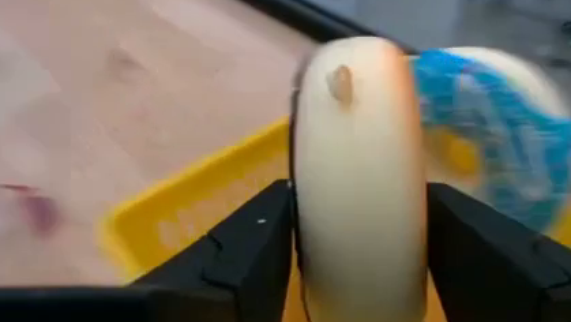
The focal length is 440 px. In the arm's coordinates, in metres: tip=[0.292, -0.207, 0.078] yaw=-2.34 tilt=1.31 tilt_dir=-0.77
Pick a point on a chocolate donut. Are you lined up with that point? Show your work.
Chocolate donut: pixel (359, 187)
Where the gripper would land, going straight down: (356, 196)
Offset right in the picture ~ -0.002 m
Offset up in the picture ~ -0.016 m, after correcting for the viewing angle (in raw pixels, the point is above the landing spot)
Picture right, in the arm's axes = (cos(yaw), sin(yaw)) = (cos(-2.34), sin(-2.34)) = (-0.696, -0.718)
Picture up, in the arm's axes = (-sin(yaw), cos(yaw)) = (0.718, -0.696)
Move = offset right * picture right + offset up * picture up = -0.002 * (-0.696, -0.718) + (-0.016) * (0.718, -0.696) = (-0.010, 0.013) m
Goal = tip + move = (0.292, -0.207) + (-0.010, 0.013) = (0.282, -0.194) m
Distance to move = sqrt((-0.010)**2 + 0.013**2) = 0.016 m
Lined up (within 0.02 m)? 0.016 < 0.02, so yes
